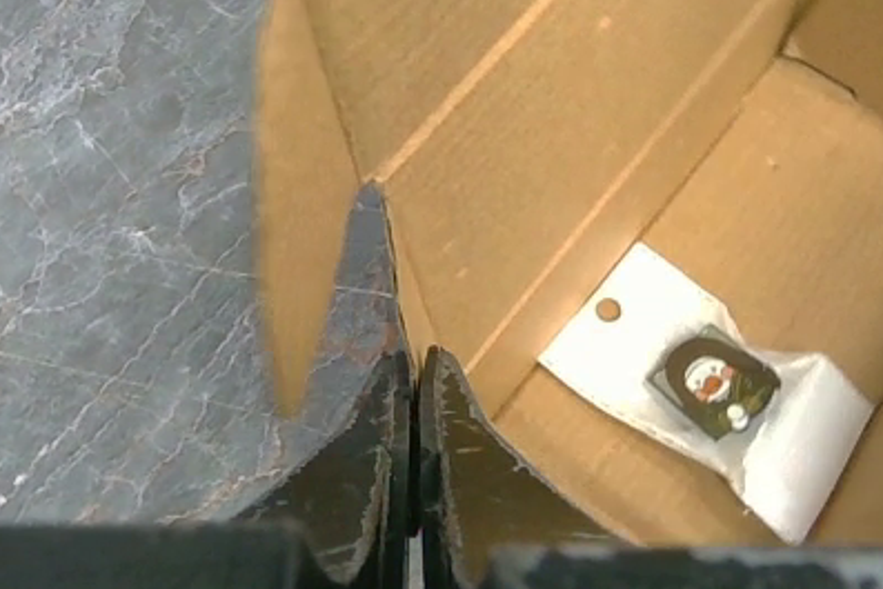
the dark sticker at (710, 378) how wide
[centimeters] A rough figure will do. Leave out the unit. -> 3
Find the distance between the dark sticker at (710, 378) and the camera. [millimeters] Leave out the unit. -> 245
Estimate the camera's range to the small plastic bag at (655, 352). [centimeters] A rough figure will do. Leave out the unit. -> 26
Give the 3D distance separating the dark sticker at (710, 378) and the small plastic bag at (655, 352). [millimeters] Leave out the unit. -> 18
